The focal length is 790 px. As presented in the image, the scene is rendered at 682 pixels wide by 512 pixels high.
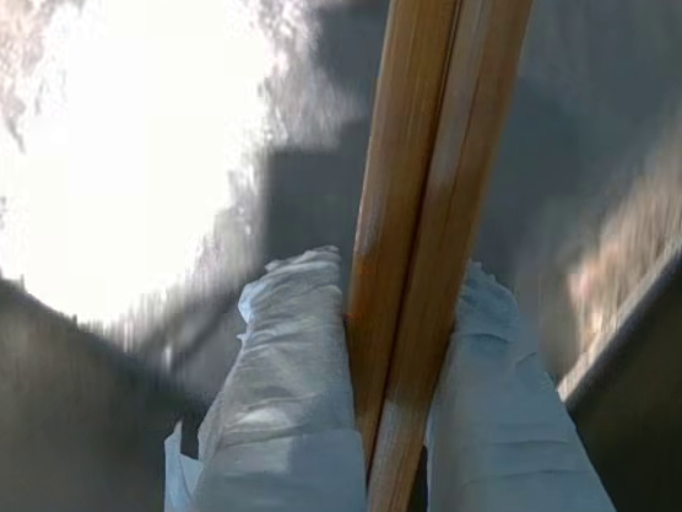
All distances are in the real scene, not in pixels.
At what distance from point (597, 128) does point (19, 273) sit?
1.014ft

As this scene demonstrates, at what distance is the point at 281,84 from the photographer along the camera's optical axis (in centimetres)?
40.7

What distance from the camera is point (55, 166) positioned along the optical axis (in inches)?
15.49

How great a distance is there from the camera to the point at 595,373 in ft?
1.413

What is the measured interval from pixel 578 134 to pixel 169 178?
0.214 metres

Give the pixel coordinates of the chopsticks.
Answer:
(439, 64)

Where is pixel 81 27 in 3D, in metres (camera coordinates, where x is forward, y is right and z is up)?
(0.388, -0.126, 0.110)

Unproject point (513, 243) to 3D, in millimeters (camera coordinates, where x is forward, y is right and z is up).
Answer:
(425, 91, 6)

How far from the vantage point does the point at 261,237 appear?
0.414 meters

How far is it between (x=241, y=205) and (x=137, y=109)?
70 millimetres

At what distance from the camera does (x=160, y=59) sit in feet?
1.300

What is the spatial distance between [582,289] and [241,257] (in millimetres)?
185

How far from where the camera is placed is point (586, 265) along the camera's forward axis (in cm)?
43.1

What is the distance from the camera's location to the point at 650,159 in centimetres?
43.1

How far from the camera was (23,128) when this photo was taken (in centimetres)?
38.9
